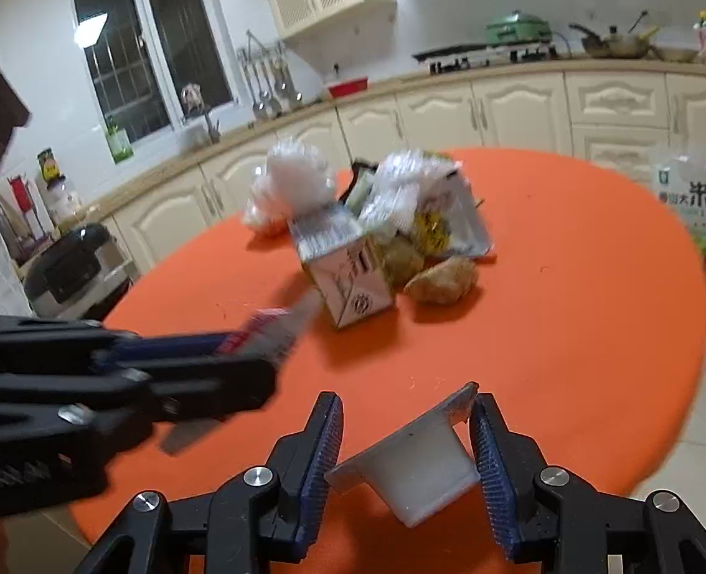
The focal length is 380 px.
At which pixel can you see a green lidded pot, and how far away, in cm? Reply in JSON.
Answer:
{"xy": [518, 27], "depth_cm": 123.8}

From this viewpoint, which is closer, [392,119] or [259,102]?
[392,119]

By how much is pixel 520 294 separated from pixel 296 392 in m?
0.12

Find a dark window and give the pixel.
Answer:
(148, 43)

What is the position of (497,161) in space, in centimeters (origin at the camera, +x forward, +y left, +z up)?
(39.0, -15.8, 14.2)

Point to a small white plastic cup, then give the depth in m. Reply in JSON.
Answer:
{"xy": [412, 467], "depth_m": 0.095}

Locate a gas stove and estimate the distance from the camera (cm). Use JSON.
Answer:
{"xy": [487, 56], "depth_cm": 151.3}

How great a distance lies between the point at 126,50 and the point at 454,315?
2405 mm

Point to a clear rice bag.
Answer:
(687, 189)

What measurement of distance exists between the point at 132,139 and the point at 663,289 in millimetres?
2296

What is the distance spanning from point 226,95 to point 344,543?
8.099ft

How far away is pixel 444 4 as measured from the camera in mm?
1701

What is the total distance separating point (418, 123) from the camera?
5.705ft

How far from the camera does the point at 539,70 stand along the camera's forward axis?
4.007 feet

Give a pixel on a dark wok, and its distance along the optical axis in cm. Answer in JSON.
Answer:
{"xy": [614, 45], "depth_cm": 104.0}

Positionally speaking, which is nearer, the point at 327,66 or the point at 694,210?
the point at 694,210

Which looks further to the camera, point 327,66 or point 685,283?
point 327,66

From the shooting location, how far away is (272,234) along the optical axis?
37.1cm

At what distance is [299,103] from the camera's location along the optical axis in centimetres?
229.5

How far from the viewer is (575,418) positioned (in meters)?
0.11

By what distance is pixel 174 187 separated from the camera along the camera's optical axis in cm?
150.7

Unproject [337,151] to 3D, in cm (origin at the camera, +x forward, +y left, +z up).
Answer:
(205.6, 10.2, 75.8)

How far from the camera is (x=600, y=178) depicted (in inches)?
10.96
